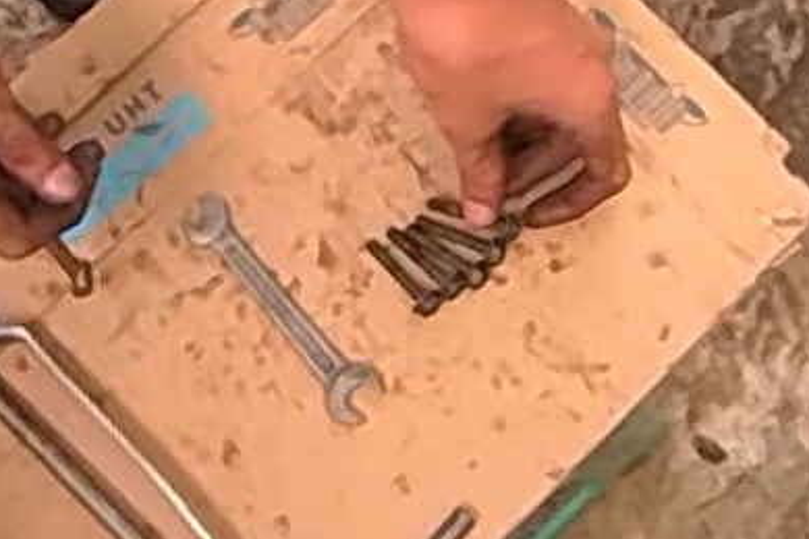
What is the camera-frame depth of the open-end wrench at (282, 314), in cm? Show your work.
Edge pixels: (195, 202), (364, 414)
True size across the line of sight ~ 11.5 cm
Size in the image = sqrt((364 - 195)**2 + (414 - 202)**2) = 271 px
Focal length ~ 1390 px
Distance = focal length * true size / size in the image = 1390 * 11.5 / 271 = 59.0 cm
